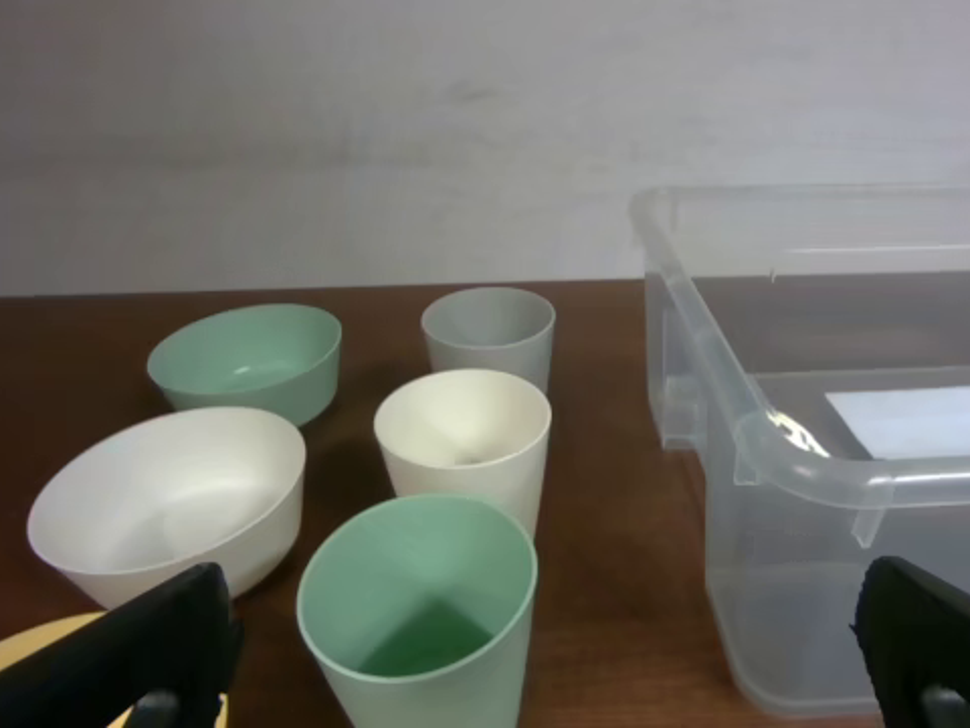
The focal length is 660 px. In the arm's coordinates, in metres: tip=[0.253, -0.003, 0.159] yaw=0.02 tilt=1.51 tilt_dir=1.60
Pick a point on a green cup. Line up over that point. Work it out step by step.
Green cup: at (415, 609)
Where the gripper would land: below the picture
Gap right in the picture ≈ -0.057 m
Gap up in the picture ≈ 0.115 m
Picture right, in the arm's axes = (cos(yaw), sin(yaw)) = (cos(0.02), sin(0.02)) = (1.000, 0.020)
Picture up, in the arm's axes = (-sin(yaw), cos(yaw)) = (-0.020, 1.000)
Move = gap right × picture right + gap up × picture up = -0.057 × (1.000, 0.020) + 0.115 × (-0.020, 1.000) = (-0.059, 0.114) m
Goal = tip + move = (0.253, -0.003) + (-0.059, 0.114) = (0.194, 0.111) m
Length of the move = √((-0.059)² + 0.114²) = 0.128 m
Lined up before moving (within 0.02 m)? 0.128 ≥ 0.02, so no
